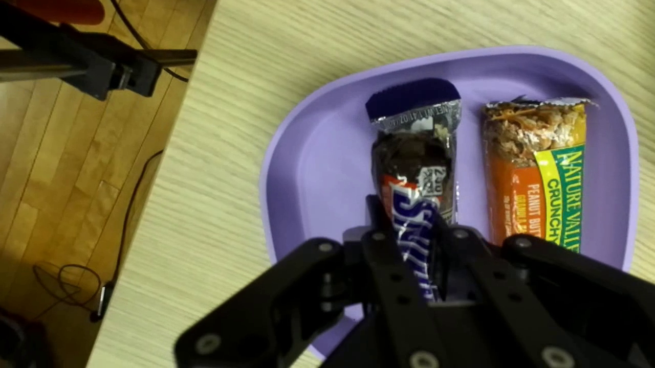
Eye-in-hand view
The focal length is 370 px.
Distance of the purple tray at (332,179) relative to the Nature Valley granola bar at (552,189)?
4.4 inches
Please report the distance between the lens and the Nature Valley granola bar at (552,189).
7.1 inches
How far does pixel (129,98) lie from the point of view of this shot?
37.4 inches
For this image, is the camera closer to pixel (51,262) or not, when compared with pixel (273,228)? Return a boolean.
False
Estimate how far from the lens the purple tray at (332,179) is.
8.5 inches
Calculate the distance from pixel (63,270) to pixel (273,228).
48.9 inches
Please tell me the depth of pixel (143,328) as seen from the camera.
10.1 inches
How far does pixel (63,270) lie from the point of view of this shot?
44.5 inches
